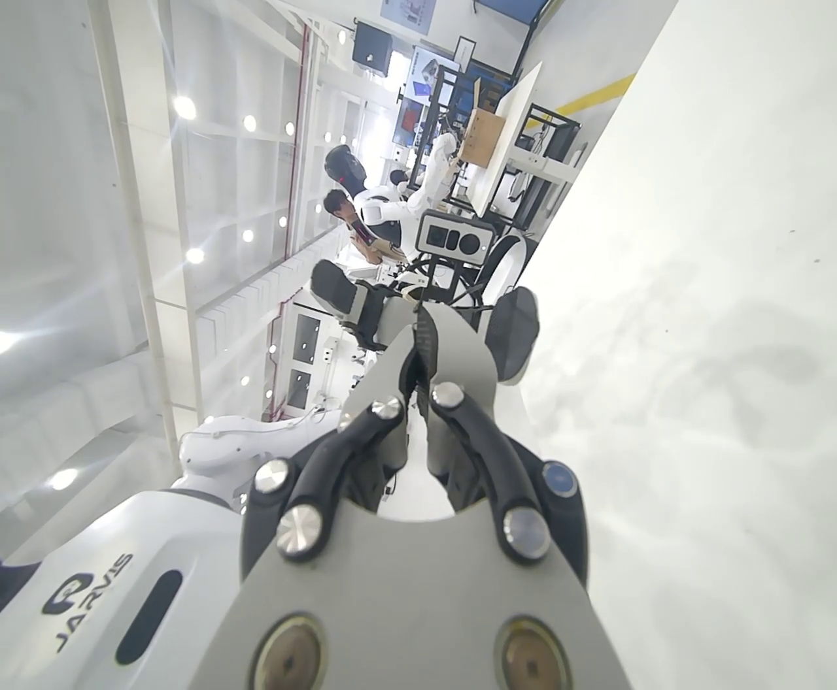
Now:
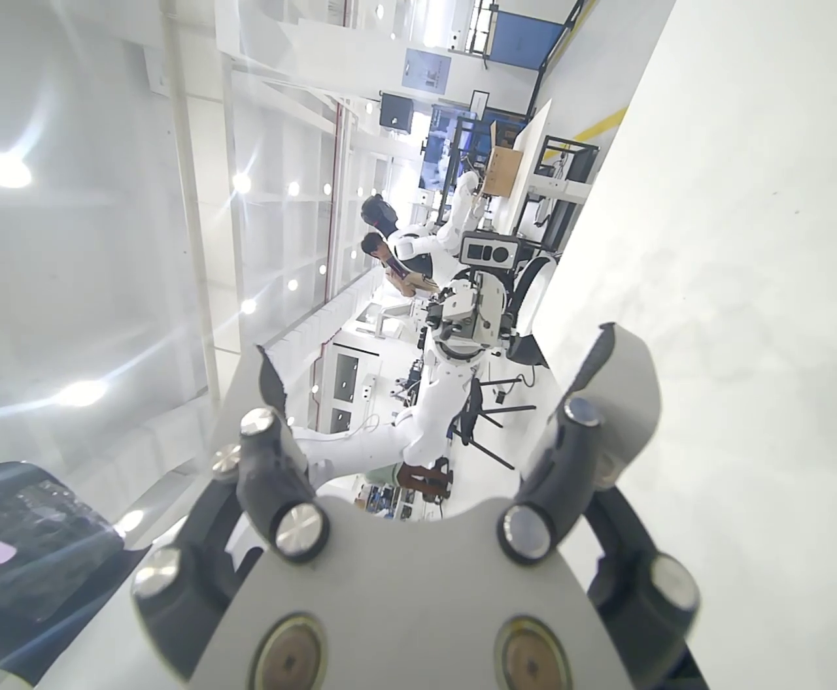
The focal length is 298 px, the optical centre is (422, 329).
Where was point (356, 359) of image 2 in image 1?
[317, 321]
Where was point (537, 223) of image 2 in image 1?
[511, 198]
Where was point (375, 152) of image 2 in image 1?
[347, 92]
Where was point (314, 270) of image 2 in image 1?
[273, 221]
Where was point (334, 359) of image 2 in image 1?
[294, 319]
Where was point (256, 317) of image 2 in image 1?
[204, 268]
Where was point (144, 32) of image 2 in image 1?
out of view
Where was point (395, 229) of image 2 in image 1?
[362, 188]
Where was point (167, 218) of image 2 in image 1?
[88, 140]
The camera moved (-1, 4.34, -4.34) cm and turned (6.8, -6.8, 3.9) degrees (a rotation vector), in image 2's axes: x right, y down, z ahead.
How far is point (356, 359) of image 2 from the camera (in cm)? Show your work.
Same point in image 1: (317, 321)
Lens distortion: small
Corrected for the turn = (317, 321) rotated by (-6.8, 6.8, -3.9) degrees = (356, 362)
Disparity in y = 362 − 359 = 3 px, too small to triangulate
Estimated depth ≈ 585.7 cm
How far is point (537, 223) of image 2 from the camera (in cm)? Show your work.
Same point in image 1: (511, 198)
Lens distortion: small
Corrected for the turn = (511, 198) rotated by (-6.8, 6.8, -3.9) degrees = (538, 227)
Disparity in y = 227 − 223 = 4 px, too small to triangulate
Estimated depth ≈ 272.3 cm
